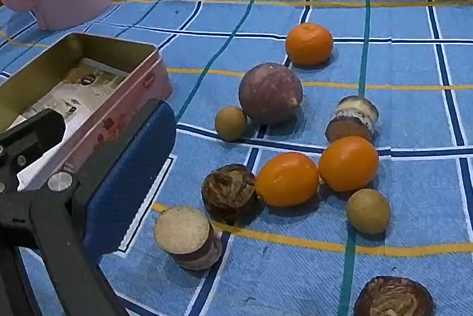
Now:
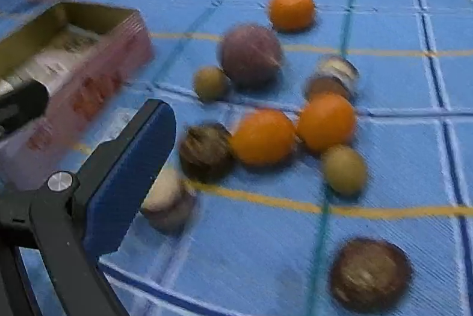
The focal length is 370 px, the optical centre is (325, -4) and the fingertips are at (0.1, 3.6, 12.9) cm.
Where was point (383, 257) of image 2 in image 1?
[406, 294]
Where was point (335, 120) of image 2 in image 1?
[357, 160]
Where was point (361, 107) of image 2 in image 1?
[382, 145]
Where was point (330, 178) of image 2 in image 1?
[353, 218]
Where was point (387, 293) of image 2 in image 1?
out of view
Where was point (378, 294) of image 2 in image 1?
out of view
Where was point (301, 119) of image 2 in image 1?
[322, 158]
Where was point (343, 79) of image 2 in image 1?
[363, 120]
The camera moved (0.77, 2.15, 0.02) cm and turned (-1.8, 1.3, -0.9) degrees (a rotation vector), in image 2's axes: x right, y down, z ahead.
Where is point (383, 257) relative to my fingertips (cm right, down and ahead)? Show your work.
In image 1: (406, 294)
Lens distortion: too large to triangulate
Estimated depth ≈ 13.5 cm
Right of the camera ≈ 2.6 cm
Down from the camera ≈ 11.8 cm
Offset = (right, down, depth) − fingertips = (2.6, 11.8, 13.5) − (0.1, 3.6, 12.9) = (2.5, 8.2, 0.6) cm
Would the fingertips close on that exact spot? no
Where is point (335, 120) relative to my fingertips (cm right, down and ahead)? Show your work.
In image 1: (357, 160)
Lens distortion: too large to triangulate
Estimated depth ≈ 21.7 cm
Right of the camera ≈ 0.6 cm
Down from the camera ≈ 7.6 cm
Offset = (right, down, depth) − fingertips = (0.6, 7.6, 21.7) − (0.1, 3.6, 12.9) = (0.5, 4.0, 8.8) cm
Would the fingertips close on that exact spot? no
